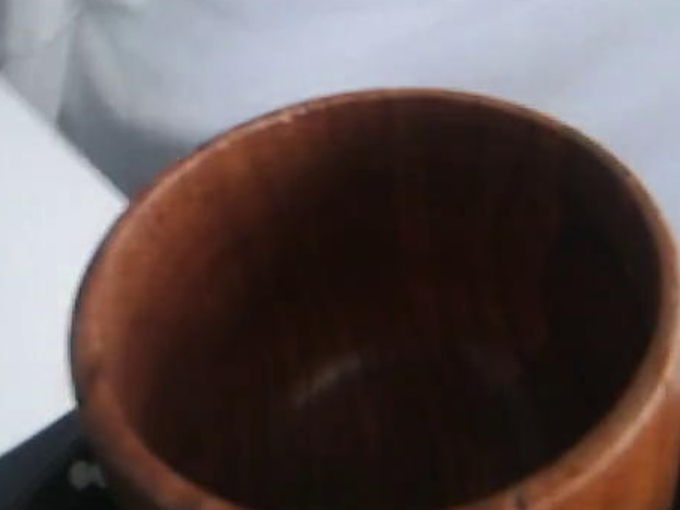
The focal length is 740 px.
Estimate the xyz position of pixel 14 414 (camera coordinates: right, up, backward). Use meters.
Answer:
(-0.186, -0.092, -0.443)

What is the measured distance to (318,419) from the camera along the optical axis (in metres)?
0.134

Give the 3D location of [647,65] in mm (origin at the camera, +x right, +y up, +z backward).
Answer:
(236, 146, -557)

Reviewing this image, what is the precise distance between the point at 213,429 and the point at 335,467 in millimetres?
24

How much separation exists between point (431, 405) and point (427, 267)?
26 millimetres

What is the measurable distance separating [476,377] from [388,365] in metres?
0.017

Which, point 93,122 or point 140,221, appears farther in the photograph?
point 93,122

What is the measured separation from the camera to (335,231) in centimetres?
12.6

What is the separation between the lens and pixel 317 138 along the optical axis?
116 millimetres

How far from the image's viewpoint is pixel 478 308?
0.131 m

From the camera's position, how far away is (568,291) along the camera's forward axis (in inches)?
4.54

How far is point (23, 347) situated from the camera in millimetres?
481

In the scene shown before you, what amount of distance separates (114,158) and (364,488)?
78.5cm

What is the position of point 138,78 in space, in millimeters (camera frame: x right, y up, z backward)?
(-216, 191, -823)

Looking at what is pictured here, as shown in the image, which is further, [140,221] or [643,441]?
[140,221]

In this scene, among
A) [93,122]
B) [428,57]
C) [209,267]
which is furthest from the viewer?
[93,122]

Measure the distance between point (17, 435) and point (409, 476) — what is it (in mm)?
365

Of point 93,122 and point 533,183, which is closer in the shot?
point 533,183

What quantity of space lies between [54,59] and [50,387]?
19.50 inches

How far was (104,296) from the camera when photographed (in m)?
0.095

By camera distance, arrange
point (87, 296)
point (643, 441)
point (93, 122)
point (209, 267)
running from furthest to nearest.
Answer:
point (93, 122) > point (209, 267) > point (87, 296) > point (643, 441)

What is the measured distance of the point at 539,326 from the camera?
0.409 feet

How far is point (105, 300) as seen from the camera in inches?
3.76
